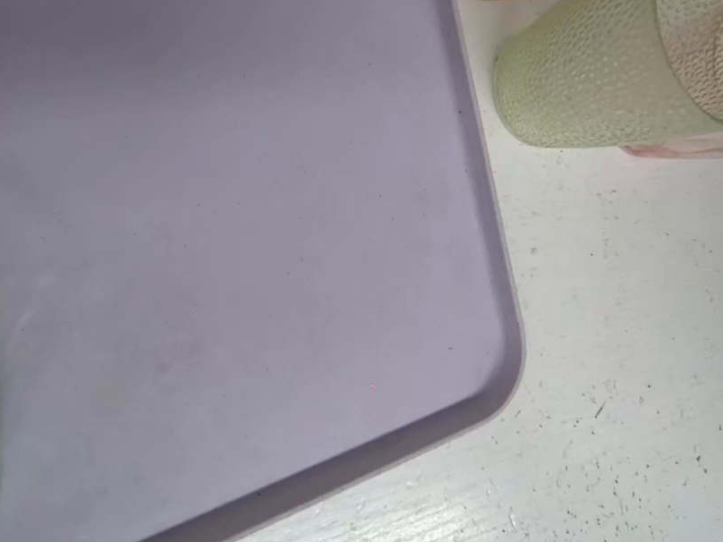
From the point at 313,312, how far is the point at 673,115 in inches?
6.48

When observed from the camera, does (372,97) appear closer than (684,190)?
Yes

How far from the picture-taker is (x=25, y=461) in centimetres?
23.2

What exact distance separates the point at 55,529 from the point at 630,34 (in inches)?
10.80

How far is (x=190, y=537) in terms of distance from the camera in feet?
0.83

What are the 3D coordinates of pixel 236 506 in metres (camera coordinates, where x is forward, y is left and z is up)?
(0.261, 0.052, -0.092)

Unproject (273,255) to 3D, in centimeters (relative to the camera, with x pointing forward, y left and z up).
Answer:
(26.6, 3.8, 0.7)

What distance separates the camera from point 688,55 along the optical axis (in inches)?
8.27

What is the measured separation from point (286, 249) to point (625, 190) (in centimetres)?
20.7

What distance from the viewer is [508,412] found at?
1.041 feet

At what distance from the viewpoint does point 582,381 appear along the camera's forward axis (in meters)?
0.34

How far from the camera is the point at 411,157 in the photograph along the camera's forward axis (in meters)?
0.29

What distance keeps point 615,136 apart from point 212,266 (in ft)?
0.59

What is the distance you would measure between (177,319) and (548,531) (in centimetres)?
22.2

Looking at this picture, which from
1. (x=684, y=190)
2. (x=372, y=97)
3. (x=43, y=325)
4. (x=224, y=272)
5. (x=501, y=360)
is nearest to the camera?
(x=43, y=325)

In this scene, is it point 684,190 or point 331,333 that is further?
point 684,190

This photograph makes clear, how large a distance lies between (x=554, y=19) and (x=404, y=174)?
3.67 inches

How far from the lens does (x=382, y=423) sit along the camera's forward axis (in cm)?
28.7

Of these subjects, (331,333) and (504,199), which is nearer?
(331,333)

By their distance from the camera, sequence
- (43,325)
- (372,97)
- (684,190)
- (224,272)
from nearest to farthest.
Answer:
(43,325), (224,272), (372,97), (684,190)

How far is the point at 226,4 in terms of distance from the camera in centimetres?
25.7

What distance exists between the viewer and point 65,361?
0.24m

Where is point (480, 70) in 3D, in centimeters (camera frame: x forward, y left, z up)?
(31.0, -6.2, 9.9)
